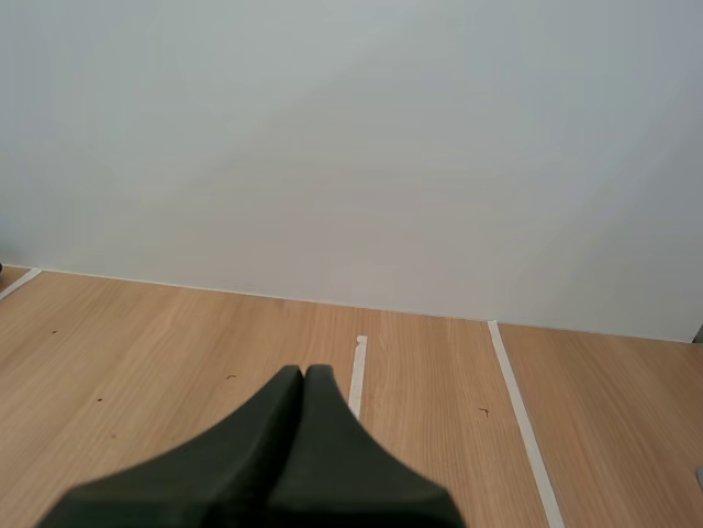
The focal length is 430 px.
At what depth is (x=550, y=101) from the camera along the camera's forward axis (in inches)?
16.37

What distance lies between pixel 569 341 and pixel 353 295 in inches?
10.83

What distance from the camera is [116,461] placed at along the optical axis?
34.0 cm

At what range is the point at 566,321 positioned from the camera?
54.1cm

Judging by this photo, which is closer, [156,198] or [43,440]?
[43,440]

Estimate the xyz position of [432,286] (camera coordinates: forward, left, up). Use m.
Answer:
(0.532, -0.095, -0.023)

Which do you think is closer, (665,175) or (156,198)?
(665,175)

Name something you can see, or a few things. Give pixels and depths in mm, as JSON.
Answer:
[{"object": "short tape strip", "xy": [354, 375], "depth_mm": 447}]

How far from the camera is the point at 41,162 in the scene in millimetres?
493

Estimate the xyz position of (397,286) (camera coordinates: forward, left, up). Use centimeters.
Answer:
(53.7, -5.1, -2.3)

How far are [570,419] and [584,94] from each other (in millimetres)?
318

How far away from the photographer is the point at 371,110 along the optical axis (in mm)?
435

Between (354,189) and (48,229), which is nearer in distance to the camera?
(354,189)

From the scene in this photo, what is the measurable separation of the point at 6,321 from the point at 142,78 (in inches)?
12.31

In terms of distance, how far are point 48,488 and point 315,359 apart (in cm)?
24.7

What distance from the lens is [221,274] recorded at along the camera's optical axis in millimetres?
552

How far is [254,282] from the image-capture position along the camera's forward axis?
553 millimetres

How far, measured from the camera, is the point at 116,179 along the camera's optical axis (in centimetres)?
49.7
